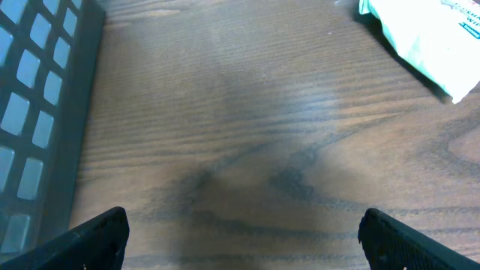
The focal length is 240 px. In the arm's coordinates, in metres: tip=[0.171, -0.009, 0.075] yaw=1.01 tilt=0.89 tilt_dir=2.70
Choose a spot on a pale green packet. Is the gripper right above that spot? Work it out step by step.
Pale green packet: at (430, 26)
Going straight down, the gripper lands at: (257, 232)
Error right in the image: about 0.136 m
Error up in the image: about 0.141 m
Image right, in the arm's axes = (cos(yaw), sin(yaw)) = (cos(1.01), sin(1.01)) = (0.532, 0.847)
Image up, in the arm's axes = (-sin(yaw), cos(yaw)) = (-0.847, 0.532)
Move = error right * image right + error up * image up = 0.136 * (0.532, 0.847) + 0.141 * (-0.847, 0.532) = (-0.047, 0.190) m
Target = tip + move = (0.171, -0.009) + (-0.047, 0.190) = (0.124, 0.181) m
Distance to move = sqrt((-0.047)^2 + 0.190^2) = 0.196 m
Lined up (within 0.02 m)? 0.196 >= 0.02, so no
